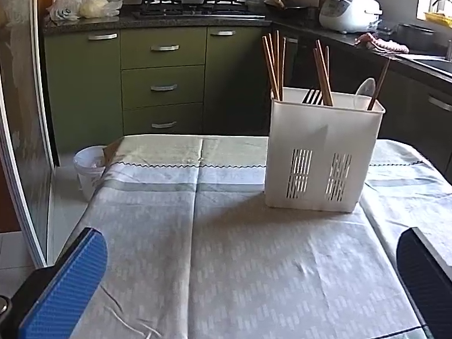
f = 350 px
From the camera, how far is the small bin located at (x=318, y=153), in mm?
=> 450 mm
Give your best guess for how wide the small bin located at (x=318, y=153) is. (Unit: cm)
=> 13.7 cm
